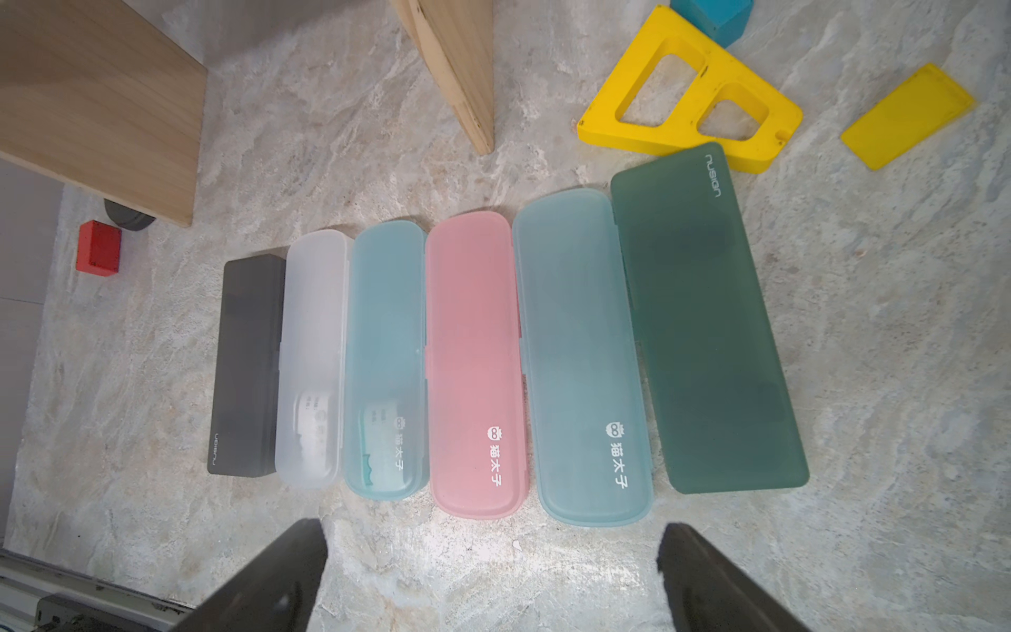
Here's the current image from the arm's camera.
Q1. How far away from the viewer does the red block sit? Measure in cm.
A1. 45.7 centimetres.

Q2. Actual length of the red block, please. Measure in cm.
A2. 6.5 centimetres.

